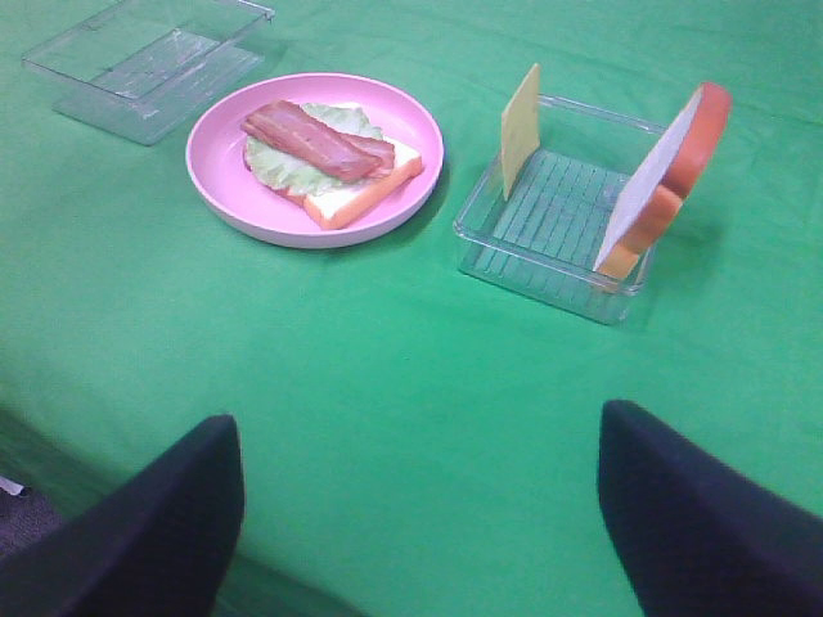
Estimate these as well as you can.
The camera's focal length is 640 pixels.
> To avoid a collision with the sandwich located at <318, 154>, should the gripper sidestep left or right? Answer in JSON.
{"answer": "right"}
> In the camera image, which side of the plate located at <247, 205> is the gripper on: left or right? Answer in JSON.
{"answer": "right"}
